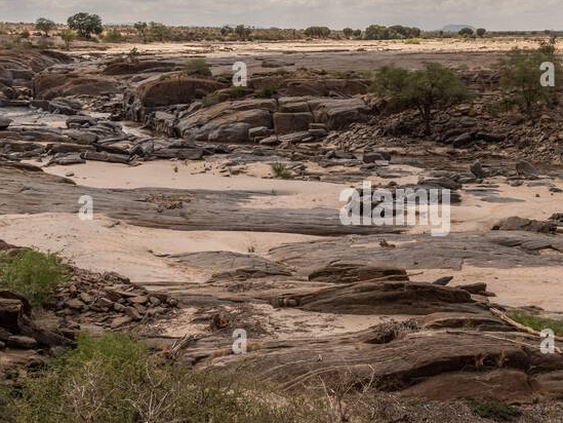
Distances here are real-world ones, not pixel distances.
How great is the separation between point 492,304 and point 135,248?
10.7m

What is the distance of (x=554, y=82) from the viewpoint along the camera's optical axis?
46867 millimetres

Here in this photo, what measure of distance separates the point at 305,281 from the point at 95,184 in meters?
17.8

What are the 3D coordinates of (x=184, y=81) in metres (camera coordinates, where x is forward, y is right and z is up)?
(56.92, -6.68, 9.13)

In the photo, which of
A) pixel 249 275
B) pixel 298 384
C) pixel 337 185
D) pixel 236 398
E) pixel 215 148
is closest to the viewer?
pixel 236 398

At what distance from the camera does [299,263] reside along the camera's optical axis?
2162 cm

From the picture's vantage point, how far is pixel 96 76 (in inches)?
2668

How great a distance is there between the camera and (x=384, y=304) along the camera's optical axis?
1670 cm

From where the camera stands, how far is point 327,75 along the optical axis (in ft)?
188

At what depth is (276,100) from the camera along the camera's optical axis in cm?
5097

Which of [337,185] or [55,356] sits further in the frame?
[337,185]

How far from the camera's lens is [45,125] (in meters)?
49.9

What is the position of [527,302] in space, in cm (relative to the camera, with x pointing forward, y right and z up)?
(1830, 606, -223)

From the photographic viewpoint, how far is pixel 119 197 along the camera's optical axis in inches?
1198

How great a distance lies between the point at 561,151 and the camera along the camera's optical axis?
138 ft

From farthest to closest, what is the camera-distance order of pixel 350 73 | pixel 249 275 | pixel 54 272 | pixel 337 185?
pixel 350 73, pixel 337 185, pixel 249 275, pixel 54 272

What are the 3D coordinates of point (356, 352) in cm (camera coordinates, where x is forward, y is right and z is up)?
(1308, 129, -242)

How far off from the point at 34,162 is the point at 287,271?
22.7 metres

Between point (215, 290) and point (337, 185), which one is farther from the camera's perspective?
point (337, 185)

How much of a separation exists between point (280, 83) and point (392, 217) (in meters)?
27.8

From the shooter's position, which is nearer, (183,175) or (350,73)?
(183,175)

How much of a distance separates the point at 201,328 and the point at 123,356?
408cm

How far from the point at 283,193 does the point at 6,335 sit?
20.2 m
